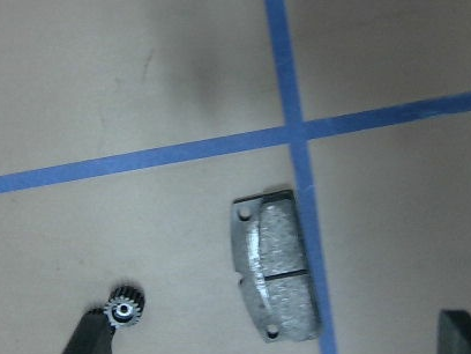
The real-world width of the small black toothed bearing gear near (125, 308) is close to 2.2 centimeters.
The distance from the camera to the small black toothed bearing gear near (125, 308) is 31.1 centimeters.
